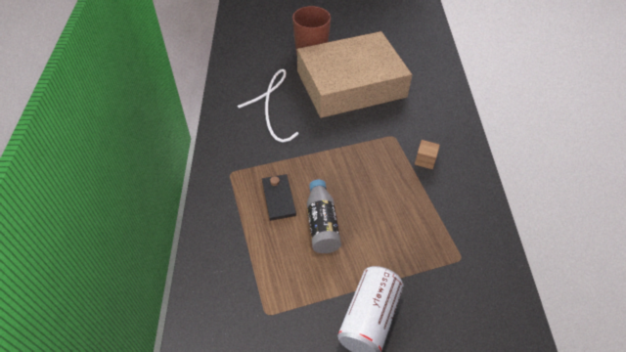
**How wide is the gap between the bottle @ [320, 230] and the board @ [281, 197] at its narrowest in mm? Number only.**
22

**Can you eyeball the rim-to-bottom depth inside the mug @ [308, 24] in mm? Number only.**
97

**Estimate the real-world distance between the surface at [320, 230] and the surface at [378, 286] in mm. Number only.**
140

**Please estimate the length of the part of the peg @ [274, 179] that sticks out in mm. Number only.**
7

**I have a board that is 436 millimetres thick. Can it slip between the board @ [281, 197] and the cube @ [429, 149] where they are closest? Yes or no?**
No

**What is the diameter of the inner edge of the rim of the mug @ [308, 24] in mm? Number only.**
81

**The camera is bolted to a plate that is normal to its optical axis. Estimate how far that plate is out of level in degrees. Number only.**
38

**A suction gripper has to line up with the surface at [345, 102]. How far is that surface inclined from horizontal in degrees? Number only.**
90

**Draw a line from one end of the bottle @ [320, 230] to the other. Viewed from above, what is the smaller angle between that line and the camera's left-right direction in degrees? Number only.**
83

